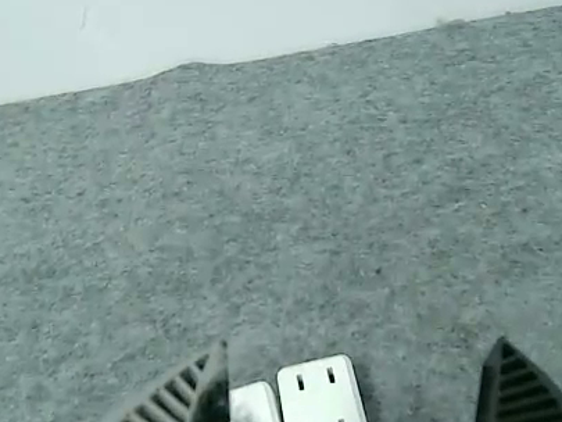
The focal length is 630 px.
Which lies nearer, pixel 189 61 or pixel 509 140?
pixel 509 140

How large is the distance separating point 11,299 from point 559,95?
326 millimetres

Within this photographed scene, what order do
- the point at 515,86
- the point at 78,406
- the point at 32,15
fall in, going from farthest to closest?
the point at 32,15, the point at 515,86, the point at 78,406

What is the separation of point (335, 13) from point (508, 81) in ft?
0.42

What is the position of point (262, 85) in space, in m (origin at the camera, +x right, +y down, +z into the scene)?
(-0.012, -0.084, 0.425)

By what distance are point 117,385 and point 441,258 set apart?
157mm

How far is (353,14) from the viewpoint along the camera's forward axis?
17.40 inches

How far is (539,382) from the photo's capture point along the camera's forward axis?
10.9 cm

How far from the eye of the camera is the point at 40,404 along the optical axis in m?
0.27

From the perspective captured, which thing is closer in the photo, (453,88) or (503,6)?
(453,88)

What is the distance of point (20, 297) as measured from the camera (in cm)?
31.9

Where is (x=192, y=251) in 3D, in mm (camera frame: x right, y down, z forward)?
(-45, 21, 320)

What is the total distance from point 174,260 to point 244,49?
193 millimetres

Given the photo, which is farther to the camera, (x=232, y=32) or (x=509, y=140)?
(x=232, y=32)

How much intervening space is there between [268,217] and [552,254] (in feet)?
0.46

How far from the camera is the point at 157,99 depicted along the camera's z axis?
43.4cm

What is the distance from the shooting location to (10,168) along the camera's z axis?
40.4 cm

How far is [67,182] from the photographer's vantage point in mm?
382

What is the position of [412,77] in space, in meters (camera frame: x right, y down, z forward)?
(0.085, -0.086, 0.408)

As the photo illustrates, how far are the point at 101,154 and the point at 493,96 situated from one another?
24.3cm

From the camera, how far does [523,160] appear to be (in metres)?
0.33

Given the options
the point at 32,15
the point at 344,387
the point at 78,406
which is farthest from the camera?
the point at 32,15

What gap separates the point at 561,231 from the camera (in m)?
0.29
